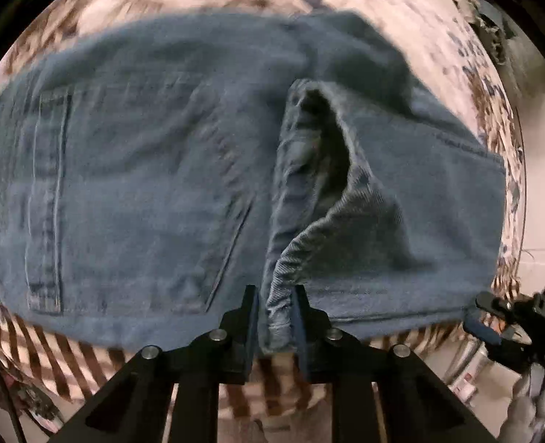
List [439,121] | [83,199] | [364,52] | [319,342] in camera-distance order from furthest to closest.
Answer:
[439,121] > [364,52] > [83,199] > [319,342]

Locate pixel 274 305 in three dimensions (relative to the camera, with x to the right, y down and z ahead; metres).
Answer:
(0.001, 0.043, 0.110)

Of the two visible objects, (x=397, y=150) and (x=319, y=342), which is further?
(x=397, y=150)

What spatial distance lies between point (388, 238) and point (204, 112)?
0.14 metres

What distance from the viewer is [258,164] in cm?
13.0

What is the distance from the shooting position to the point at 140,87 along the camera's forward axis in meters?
0.11

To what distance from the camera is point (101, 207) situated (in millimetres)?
102

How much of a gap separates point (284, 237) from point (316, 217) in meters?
0.02

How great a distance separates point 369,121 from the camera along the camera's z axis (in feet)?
0.48

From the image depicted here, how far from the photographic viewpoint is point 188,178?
12.1 cm

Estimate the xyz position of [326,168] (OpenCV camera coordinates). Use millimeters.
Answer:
(31, -30, 122)

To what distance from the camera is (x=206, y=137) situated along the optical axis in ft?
0.41

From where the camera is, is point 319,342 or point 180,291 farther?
point 180,291

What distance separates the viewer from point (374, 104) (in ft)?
0.49

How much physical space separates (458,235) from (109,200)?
28.4cm

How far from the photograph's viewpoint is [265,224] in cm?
12.7

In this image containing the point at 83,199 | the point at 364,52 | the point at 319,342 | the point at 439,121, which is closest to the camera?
the point at 319,342

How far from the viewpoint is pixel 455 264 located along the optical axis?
0.16 meters

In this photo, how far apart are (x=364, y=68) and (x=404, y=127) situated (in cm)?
6.0

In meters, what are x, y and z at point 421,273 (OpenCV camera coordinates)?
(0.120, 0.040, 0.148)

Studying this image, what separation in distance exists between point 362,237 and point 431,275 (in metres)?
0.09

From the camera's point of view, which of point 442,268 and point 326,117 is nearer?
point 326,117

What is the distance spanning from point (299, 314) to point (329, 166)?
0.266 ft
